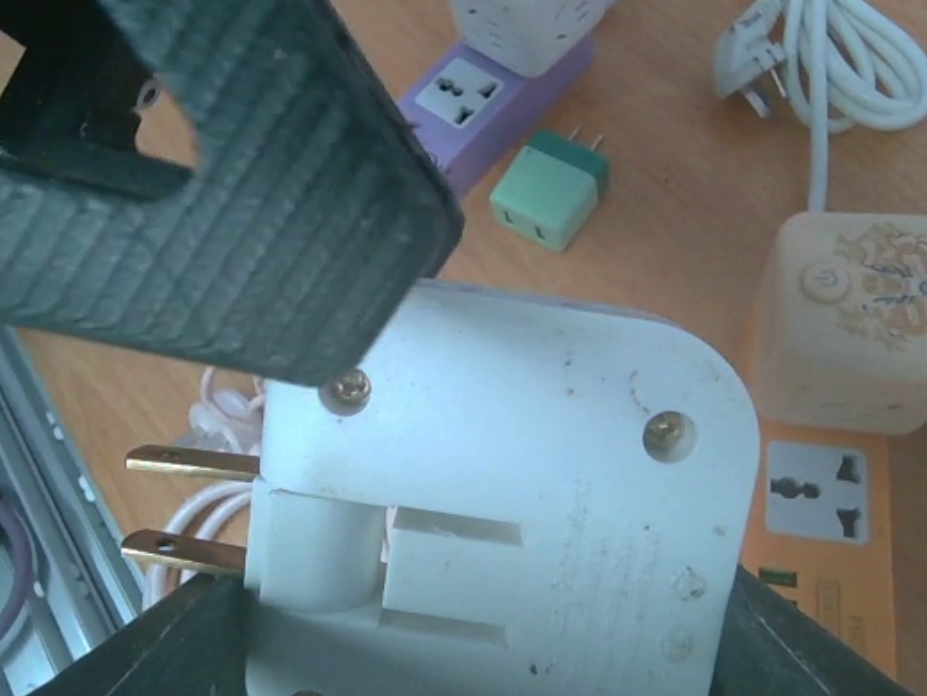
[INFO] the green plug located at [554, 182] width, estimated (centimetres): 4.4
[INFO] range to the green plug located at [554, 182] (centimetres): 32.2
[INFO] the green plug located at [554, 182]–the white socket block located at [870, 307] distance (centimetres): 15.4
